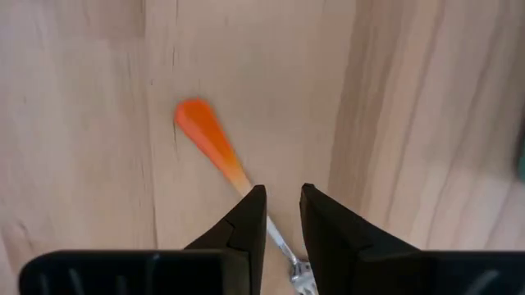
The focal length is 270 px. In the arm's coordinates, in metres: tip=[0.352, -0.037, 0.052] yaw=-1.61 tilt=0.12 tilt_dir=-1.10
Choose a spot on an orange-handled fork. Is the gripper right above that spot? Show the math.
Orange-handled fork: at (195, 120)
Spot straight below the gripper: (267, 149)
Error right in the picture ≈ -0.043 m
Error up in the picture ≈ 0.020 m
Picture right, in the arm's axes = (cos(yaw), sin(yaw)) = (cos(-1.61), sin(-1.61)) = (-0.039, -0.999)
Picture up, in the arm's axes = (-sin(yaw), cos(yaw)) = (0.999, -0.039)
Move = error right * picture right + error up * picture up = -0.043 * (-0.039, -0.999) + 0.020 * (0.999, -0.039) = (0.022, 0.042) m
New position = tip + move = (0.352, -0.037) + (0.022, 0.042) = (0.374, 0.005) m
Distance to move = sqrt(0.022^2 + 0.042^2) = 0.047 m
Lined up (within 0.02 m)? 0.047 >= 0.02, so no
